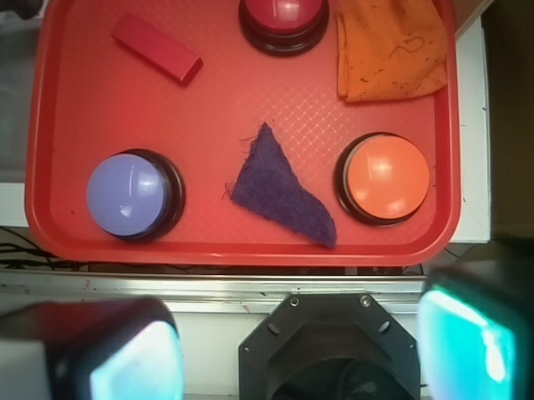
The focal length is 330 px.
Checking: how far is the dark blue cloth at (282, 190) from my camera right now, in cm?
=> 28.3 cm
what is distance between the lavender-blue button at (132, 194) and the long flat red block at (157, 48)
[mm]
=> 137 mm
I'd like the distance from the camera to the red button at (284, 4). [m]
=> 0.272 m
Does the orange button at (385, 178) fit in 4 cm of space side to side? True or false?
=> False
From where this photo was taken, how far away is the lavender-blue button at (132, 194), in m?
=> 0.264 m
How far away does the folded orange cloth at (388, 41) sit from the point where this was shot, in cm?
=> 28.8 cm
